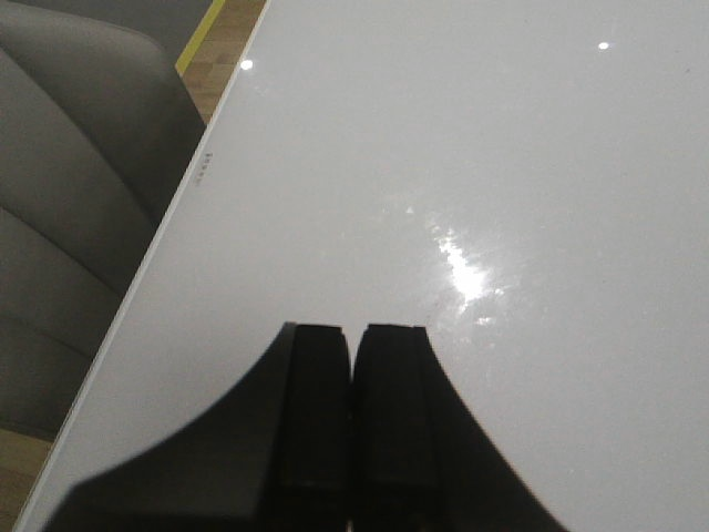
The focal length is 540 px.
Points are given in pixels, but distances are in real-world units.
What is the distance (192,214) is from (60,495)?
10.06 inches

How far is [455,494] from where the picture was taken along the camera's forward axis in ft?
0.229

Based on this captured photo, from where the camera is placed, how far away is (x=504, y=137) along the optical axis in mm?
511

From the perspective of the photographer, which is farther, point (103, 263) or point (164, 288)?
point (103, 263)

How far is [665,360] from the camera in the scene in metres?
0.369

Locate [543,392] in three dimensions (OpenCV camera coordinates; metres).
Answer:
(0.128, 0.103, 0.371)

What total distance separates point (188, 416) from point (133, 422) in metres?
0.044

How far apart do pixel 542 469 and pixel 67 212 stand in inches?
21.66

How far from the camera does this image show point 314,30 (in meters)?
0.666

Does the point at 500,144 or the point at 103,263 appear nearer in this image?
the point at 500,144

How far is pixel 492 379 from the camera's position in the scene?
38.2 cm

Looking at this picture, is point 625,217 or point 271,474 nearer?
point 271,474

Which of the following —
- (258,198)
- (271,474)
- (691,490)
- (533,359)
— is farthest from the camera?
(258,198)

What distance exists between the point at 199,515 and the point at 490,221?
1.386 ft

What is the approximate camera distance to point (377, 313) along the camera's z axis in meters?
0.429

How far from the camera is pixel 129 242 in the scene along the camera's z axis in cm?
70.3

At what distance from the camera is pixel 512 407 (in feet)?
1.211

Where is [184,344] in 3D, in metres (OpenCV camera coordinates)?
(-0.140, 0.084, 0.446)

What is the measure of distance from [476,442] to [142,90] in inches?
27.32

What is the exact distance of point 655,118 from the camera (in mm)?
491

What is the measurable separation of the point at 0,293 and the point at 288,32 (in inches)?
16.95

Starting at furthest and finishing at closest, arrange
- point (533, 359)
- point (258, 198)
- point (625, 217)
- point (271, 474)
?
point (258, 198) → point (625, 217) → point (533, 359) → point (271, 474)

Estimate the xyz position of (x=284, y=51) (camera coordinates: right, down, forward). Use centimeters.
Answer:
(-8.5, -22.8, 65.4)
